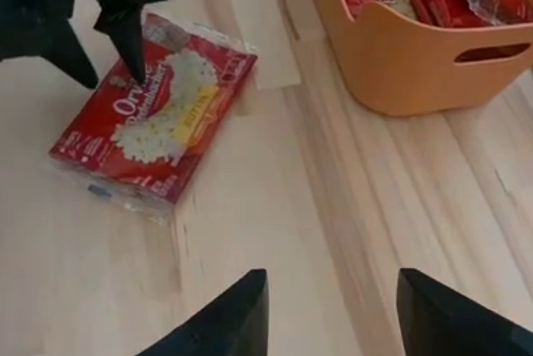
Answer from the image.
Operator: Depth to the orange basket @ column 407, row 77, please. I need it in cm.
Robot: The orange basket @ column 407, row 77 lies at roughly 33.7 centimetres from the camera.
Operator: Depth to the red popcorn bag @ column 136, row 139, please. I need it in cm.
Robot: The red popcorn bag @ column 136, row 139 lies at roughly 33.5 centimetres from the camera.
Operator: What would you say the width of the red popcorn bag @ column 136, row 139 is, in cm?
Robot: In reality, the red popcorn bag @ column 136, row 139 is 9.9 centimetres wide.
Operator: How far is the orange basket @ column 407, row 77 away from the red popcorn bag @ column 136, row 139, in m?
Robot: Measured point to point, the orange basket @ column 407, row 77 and the red popcorn bag @ column 136, row 139 are 0.210 metres apart.
